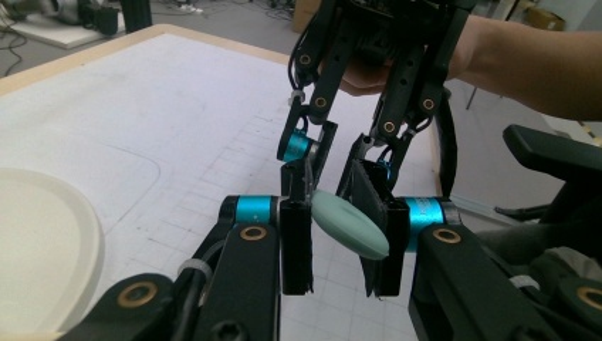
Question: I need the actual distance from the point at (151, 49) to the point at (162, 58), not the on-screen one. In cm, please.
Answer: 4.4 centimeters

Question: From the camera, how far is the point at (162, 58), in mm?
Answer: 497 millimeters

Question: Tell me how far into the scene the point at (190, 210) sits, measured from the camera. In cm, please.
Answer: 27.1 centimeters

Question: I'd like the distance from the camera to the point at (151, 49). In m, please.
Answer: 0.519 meters

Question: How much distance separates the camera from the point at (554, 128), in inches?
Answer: 85.1 inches

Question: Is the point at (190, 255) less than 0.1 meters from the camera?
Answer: No

